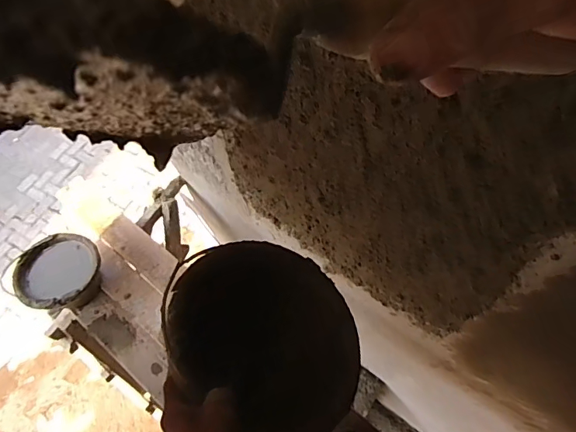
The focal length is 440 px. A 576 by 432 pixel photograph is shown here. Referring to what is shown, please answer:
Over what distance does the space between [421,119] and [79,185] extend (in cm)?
154.6

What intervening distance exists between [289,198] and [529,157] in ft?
2.532

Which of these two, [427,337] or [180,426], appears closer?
[180,426]

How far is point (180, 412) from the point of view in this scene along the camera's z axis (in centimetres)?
45.5

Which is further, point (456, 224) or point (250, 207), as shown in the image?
point (250, 207)

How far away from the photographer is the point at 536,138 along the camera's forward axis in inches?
21.16

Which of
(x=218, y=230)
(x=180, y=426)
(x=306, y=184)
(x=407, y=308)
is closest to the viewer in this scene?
(x=180, y=426)

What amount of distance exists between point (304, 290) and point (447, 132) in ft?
1.027

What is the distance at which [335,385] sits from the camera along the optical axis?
1.829 ft

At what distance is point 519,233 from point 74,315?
1416mm

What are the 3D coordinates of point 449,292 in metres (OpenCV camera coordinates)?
(0.391, 0.182, 1.058)

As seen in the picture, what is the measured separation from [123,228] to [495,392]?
1378 mm

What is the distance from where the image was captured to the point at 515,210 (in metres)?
0.679

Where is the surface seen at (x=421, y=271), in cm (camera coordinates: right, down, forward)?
(32.6, 13.3, 106.7)

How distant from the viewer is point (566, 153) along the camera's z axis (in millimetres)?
525

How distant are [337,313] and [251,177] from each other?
2.484ft

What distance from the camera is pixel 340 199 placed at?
3.480 ft

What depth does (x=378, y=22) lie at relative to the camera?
0.130 meters

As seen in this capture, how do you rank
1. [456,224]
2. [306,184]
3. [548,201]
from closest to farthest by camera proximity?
[548,201]
[456,224]
[306,184]

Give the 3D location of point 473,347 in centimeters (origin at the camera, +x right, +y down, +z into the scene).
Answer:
(54.3, 38.5, 129.3)

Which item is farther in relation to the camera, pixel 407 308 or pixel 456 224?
pixel 407 308

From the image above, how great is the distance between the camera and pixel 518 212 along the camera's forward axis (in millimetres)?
675

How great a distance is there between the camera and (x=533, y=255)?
2.430ft
